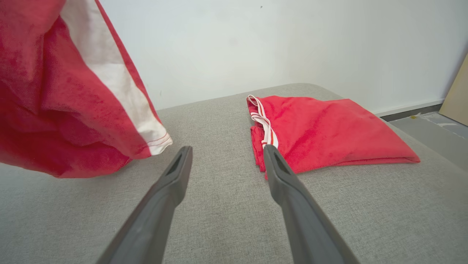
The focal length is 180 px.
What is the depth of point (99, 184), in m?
0.26
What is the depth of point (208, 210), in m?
0.21
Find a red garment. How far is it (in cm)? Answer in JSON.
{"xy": [325, 133], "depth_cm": 25.1}
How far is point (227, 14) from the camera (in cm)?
54.0
